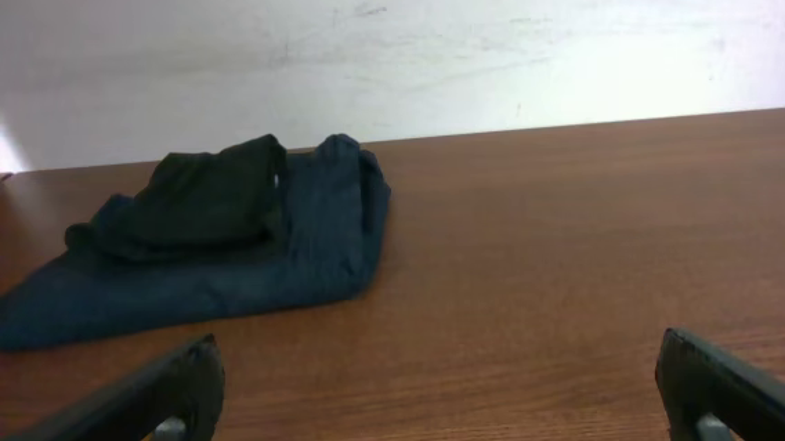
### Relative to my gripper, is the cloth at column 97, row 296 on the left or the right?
left

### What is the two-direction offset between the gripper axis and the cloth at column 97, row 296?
25.1 cm left / 13.5 cm down

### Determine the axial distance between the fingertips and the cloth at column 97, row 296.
approximately 18.5 cm

